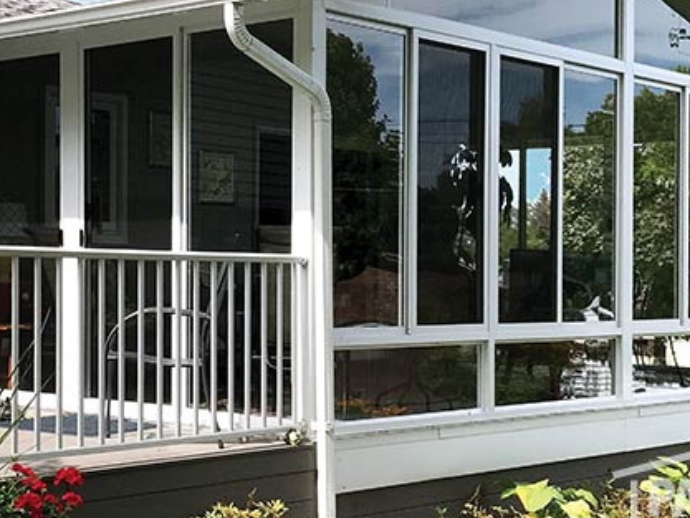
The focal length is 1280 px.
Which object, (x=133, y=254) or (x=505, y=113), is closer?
(x=133, y=254)

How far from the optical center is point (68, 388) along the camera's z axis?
700 centimetres

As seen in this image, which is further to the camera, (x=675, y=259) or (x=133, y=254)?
(x=675, y=259)

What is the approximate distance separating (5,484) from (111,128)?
2663 millimetres

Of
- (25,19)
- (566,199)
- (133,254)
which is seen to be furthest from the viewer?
(566,199)

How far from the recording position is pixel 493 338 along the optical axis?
7170 millimetres

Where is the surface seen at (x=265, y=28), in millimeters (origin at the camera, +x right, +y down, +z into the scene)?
(-397, -1153, 6366)

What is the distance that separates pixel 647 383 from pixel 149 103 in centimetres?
383

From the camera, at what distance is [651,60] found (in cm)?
850

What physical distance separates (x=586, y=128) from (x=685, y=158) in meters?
1.21

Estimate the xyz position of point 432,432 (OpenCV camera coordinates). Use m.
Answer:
(0.46, 0.92, 6.83)

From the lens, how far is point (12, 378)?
4.92 meters

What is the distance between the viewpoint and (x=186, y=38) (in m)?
6.63

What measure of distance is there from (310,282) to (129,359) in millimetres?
1169

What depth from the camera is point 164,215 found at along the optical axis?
669cm

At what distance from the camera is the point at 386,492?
6.59m

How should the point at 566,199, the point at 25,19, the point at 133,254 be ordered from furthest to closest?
the point at 566,199 → the point at 25,19 → the point at 133,254

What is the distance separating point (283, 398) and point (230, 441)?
16.0 inches

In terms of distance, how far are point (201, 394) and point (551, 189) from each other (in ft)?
8.34

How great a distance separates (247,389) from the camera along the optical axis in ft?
19.7

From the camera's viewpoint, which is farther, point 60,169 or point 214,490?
point 60,169

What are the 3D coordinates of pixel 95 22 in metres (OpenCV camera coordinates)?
(-1.23, -1.16, 6.18)

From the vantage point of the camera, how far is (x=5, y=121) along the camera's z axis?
7.47 metres
